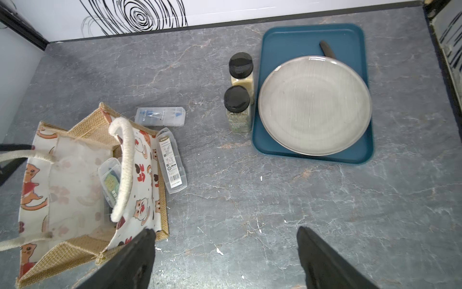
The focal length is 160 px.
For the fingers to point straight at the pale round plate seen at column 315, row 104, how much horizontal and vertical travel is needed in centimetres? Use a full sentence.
Relative to where the gripper currently aims, the pale round plate lies 18.0 centimeters right and 0.7 centimeters up.
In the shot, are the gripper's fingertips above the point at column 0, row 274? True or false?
True.
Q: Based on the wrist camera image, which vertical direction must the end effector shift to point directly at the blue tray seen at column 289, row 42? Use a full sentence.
In this camera frame, the fingers aim at the blue tray once they move up.
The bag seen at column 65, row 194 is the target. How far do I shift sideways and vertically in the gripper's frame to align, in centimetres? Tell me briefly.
Move the gripper 28.4 centimeters left and 11.1 centimeters down.
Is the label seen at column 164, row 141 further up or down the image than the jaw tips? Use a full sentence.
The label seen at column 164, row 141 is further up in the image.
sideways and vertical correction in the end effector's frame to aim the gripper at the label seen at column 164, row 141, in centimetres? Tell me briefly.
You'd move 14.8 centimeters left and 7.7 centimeters down.
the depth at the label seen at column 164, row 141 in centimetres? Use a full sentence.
Along the camera's viewing axis, the label seen at column 164, row 141 is 37.8 centimeters out.
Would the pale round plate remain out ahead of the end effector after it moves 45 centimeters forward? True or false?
false
